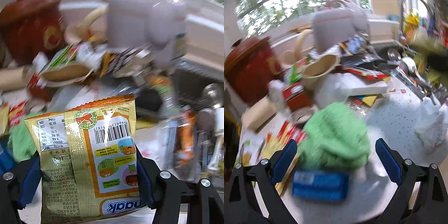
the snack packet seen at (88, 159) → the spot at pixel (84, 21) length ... 0.378 meters
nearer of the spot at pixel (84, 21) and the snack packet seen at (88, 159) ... The snack packet seen at (88, 159)
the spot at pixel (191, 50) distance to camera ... 0.446 meters
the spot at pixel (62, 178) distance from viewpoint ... 0.095 meters
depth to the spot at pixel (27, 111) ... 0.286 meters
